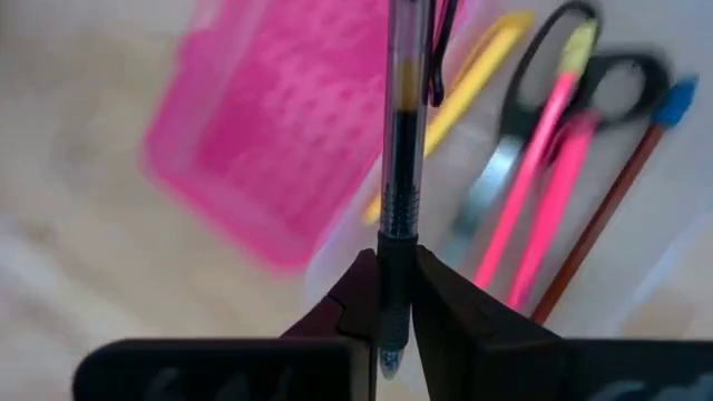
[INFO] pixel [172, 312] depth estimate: 10.4 in.
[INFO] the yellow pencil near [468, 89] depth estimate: 7.7 in.
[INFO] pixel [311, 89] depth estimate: 9.0 in.
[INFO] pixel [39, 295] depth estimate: 11.8 in.
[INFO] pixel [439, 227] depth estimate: 8.2 in.
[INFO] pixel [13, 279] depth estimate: 12.0 in.
